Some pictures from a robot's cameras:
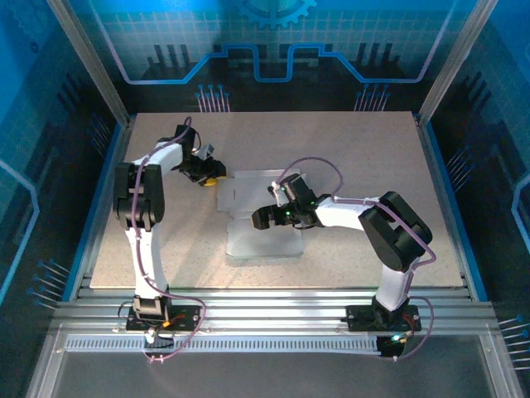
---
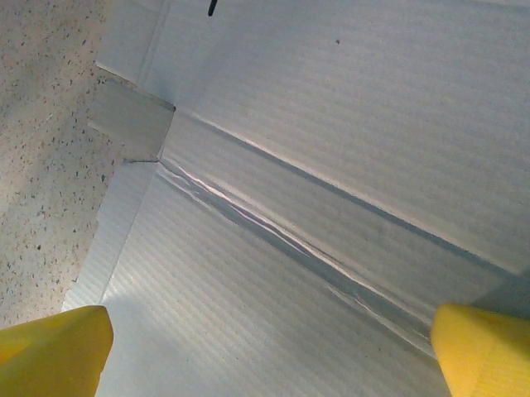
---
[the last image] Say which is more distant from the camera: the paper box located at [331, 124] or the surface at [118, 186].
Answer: the surface at [118, 186]
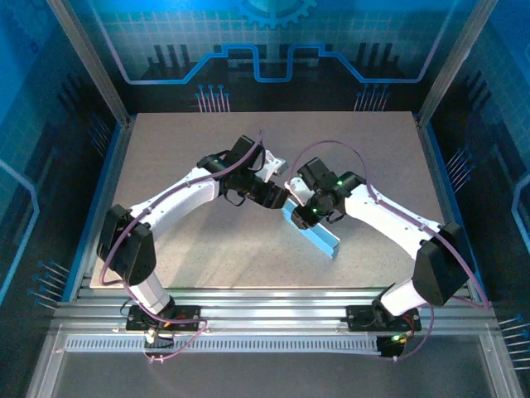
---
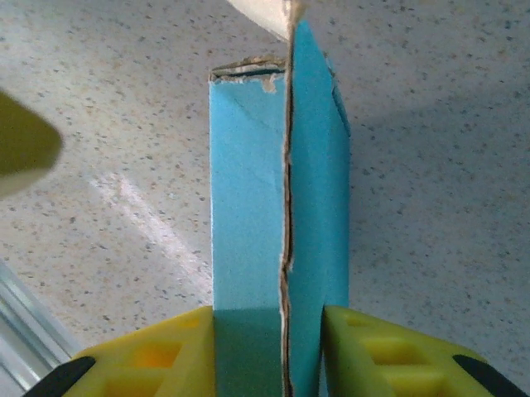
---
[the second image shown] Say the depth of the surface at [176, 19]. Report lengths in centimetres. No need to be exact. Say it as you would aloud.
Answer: seventeen centimetres
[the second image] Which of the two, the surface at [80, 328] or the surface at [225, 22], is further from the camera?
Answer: the surface at [225, 22]
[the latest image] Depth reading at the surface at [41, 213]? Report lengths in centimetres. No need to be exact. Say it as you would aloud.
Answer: twenty-three centimetres
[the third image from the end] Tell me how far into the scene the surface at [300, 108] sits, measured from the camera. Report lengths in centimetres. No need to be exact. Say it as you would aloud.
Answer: twelve centimetres
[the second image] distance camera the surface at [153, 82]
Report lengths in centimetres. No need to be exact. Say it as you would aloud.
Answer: seventeen centimetres
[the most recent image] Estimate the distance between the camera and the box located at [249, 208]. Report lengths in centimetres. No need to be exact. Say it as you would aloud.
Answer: seven centimetres
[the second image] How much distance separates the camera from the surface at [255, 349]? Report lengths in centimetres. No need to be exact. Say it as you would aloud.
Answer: twelve centimetres
